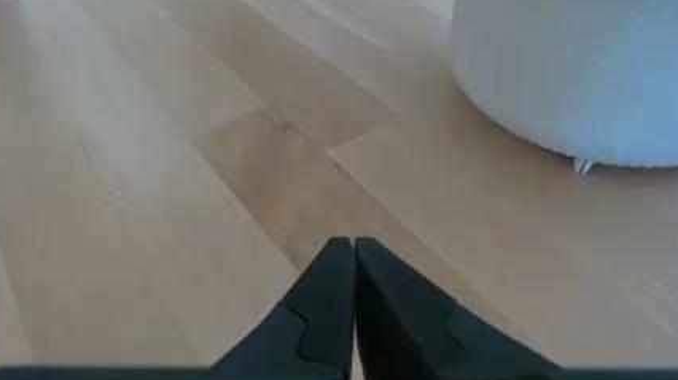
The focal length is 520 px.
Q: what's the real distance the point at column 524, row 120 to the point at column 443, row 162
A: 1.3 inches.
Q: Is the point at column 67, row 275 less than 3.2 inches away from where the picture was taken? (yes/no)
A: No.
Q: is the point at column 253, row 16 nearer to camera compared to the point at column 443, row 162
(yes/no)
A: No.
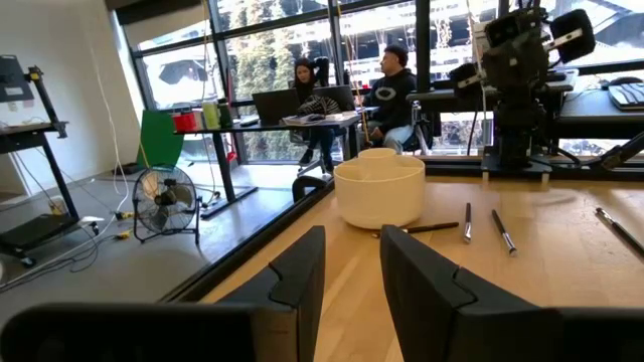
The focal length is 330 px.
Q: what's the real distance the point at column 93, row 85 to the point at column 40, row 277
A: 104.8 inches.
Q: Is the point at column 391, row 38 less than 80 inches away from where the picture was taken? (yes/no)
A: No.
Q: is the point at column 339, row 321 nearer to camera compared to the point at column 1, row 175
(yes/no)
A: Yes.
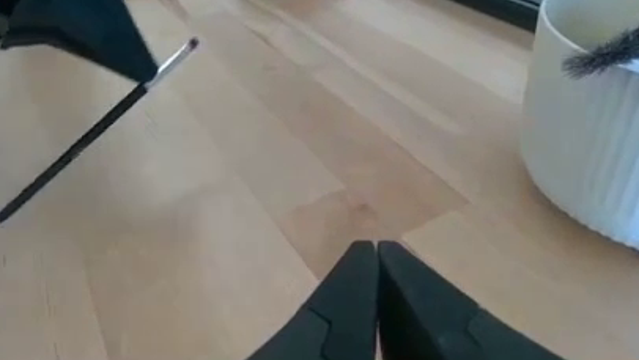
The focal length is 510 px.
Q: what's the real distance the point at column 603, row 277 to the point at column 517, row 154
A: 3.1 inches.
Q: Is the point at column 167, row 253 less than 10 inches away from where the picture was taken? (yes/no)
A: Yes.
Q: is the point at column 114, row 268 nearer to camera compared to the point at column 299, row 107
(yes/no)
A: Yes.
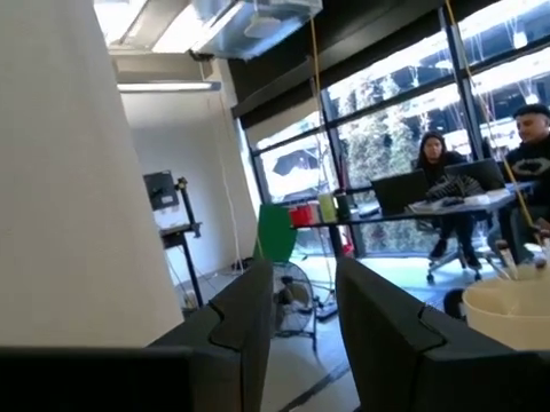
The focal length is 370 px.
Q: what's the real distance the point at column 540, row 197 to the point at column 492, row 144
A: 42.7 inches.
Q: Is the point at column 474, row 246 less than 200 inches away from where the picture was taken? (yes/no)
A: Yes.
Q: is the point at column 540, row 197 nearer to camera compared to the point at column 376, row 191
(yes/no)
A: Yes.
